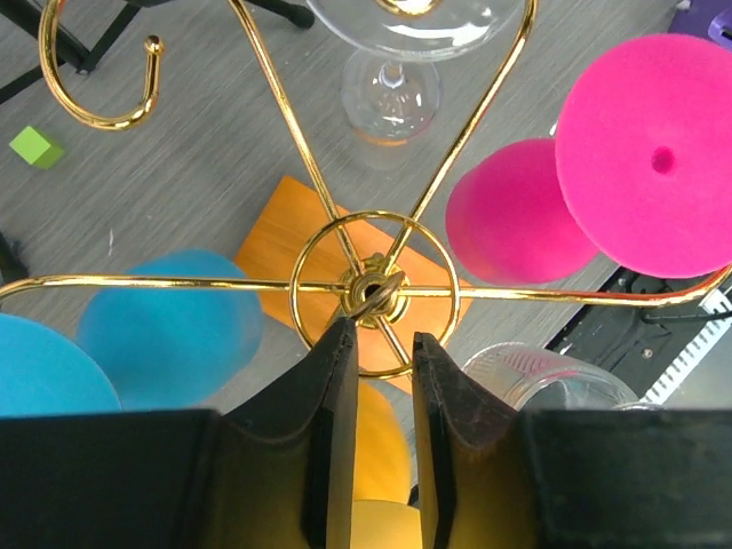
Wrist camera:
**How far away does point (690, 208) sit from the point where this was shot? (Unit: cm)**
14.6 centimetres

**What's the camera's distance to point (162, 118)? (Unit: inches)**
18.7 inches

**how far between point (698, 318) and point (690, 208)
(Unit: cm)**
43.3 centimetres

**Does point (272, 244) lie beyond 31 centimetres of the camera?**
Yes

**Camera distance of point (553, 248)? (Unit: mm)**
228 millimetres

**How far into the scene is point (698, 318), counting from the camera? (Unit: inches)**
19.5 inches

